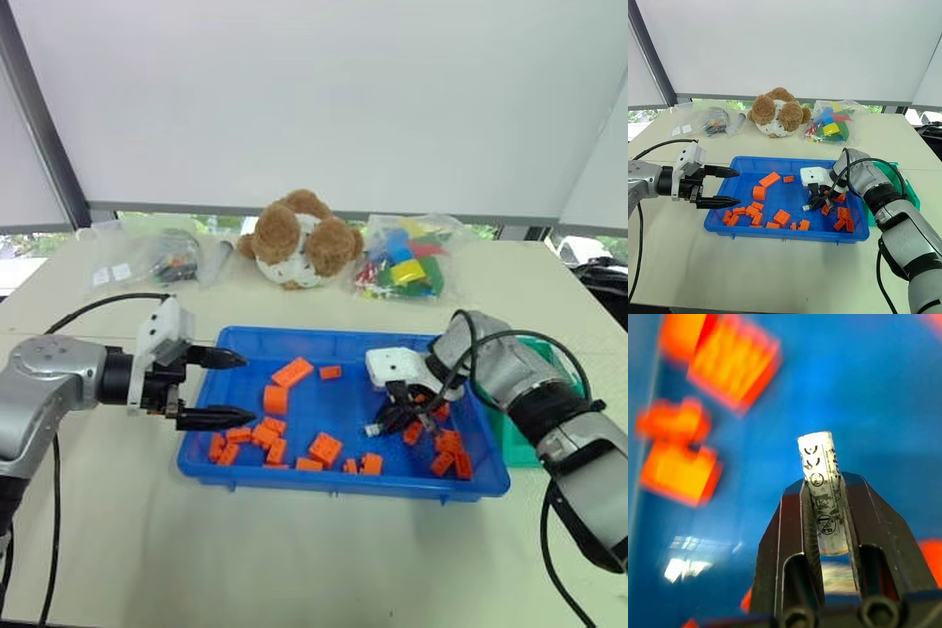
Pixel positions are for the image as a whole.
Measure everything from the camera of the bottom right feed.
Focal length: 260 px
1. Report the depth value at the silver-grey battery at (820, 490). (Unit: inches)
roughly 4.0 inches
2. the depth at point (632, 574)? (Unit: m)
roughly 0.132 meters
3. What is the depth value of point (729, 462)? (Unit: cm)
roughly 13.4 centimeters
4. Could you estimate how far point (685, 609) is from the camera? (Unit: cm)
roughly 13.2 centimeters
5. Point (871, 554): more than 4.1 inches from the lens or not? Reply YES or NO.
NO
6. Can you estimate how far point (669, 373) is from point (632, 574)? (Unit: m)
roughly 0.103 meters
